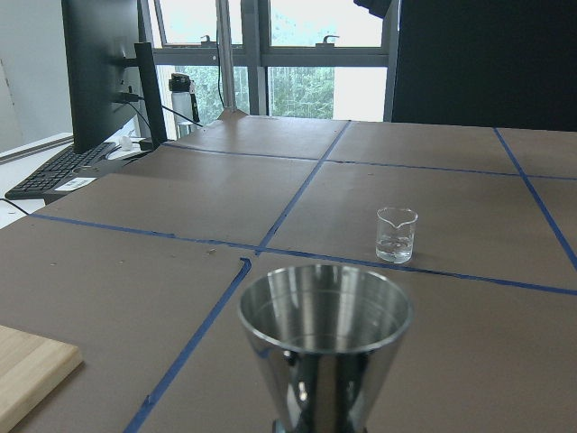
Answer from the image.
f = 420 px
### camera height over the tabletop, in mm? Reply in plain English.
The lens's height over the tabletop is 285 mm.

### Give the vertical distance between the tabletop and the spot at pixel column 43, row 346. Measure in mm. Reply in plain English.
The spot at pixel column 43, row 346 is 19 mm above the tabletop.

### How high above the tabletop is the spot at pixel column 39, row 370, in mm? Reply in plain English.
Relative to the tabletop, the height of the spot at pixel column 39, row 370 is 18 mm.

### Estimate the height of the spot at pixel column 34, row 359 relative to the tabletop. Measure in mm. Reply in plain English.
Measured up from the tabletop, the spot at pixel column 34, row 359 is at 18 mm.

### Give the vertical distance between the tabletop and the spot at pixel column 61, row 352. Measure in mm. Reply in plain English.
Relative to the tabletop, the height of the spot at pixel column 61, row 352 is 19 mm.

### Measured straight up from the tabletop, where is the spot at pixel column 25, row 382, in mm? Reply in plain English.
Measured up from the tabletop, the spot at pixel column 25, row 382 is at 19 mm.

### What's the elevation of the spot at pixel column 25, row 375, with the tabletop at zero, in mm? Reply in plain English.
Measured up from the tabletop, the spot at pixel column 25, row 375 is at 19 mm.

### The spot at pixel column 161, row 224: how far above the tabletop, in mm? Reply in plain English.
Measured up from the tabletop, the spot at pixel column 161, row 224 is at 0 mm.

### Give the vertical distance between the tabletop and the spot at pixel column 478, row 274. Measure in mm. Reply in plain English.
Relative to the tabletop, the height of the spot at pixel column 478, row 274 is 0 mm.

